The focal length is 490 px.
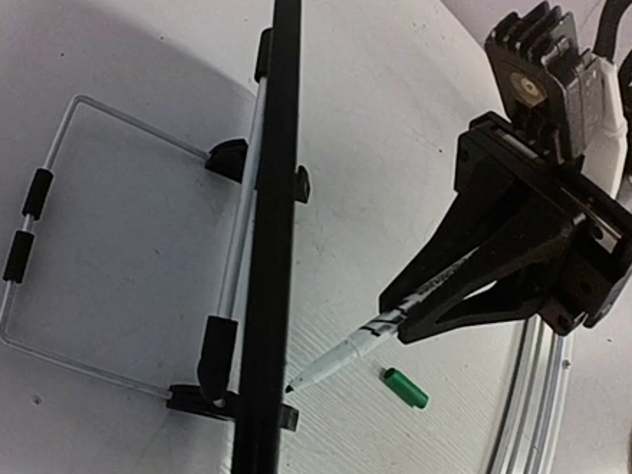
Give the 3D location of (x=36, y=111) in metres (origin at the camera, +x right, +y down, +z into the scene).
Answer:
(-0.165, -0.078, 0.253)

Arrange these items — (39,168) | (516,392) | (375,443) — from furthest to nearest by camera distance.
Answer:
(516,392) > (375,443) > (39,168)

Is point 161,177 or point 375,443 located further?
point 375,443

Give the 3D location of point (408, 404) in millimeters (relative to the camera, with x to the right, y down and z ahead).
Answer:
(73, 125, 354)

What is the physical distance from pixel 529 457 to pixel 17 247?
0.46m

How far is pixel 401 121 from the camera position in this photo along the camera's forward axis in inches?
18.99

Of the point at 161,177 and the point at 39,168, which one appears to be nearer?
the point at 39,168

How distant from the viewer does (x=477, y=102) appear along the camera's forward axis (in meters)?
0.63

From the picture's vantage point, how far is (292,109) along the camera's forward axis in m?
0.08

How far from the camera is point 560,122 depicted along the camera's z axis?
0.480 feet

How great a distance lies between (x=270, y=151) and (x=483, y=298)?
0.545 ft

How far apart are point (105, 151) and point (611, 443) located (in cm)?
69.4

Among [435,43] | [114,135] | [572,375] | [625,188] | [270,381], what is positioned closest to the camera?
[270,381]

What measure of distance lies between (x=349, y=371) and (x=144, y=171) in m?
0.19

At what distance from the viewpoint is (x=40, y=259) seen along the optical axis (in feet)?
0.75

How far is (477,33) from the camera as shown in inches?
29.41

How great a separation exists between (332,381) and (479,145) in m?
0.18

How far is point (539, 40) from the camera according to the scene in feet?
0.42

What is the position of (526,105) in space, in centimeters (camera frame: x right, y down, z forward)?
(7.4, -4.6, 15.7)

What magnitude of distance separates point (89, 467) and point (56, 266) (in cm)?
10.7

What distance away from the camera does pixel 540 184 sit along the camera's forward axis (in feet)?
0.63

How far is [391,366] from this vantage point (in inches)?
13.95

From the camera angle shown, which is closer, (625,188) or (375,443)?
(625,188)
